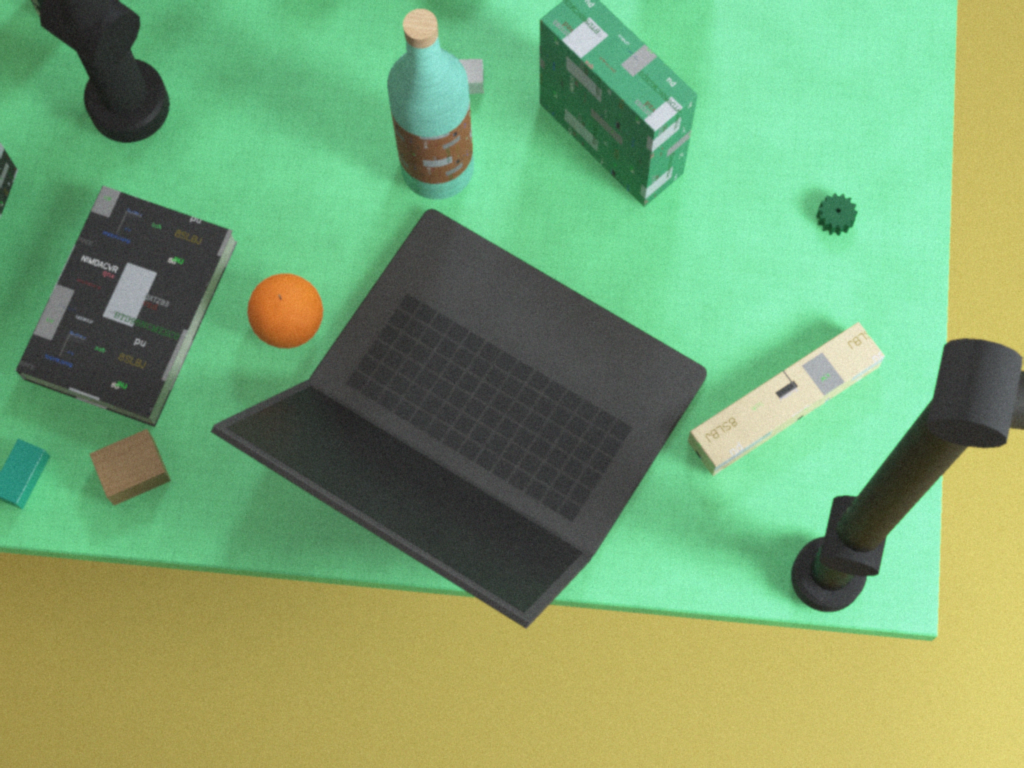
> If I'm looking through this camera, how far away is the laptop at column 477, row 418? Give it in m.
roughly 1.85 m
> How far does the block at column 474, row 75 lie from the point of view of this shot? Give it in m.
roughly 1.95 m
> Less than 1 m between the lens and the box at column 785, row 398? (Y/N)
N
> Which one is more in the foreground, the book at column 127, row 306 or point column 30, row 664?
the book at column 127, row 306
> What depth does the camera see point column 370, row 391 at? Give it in m.
roughly 1.86 m
> what depth is point column 476, row 486 at
Give it in m.
roughly 1.83 m
> Work out how far point column 295, row 590 is from the camera's viewpoint. Give it in m.
roughly 2.70 m
> Using depth, how far is the block at column 474, row 75 from point column 975, row 733? Give it in m.
roughly 1.25 m
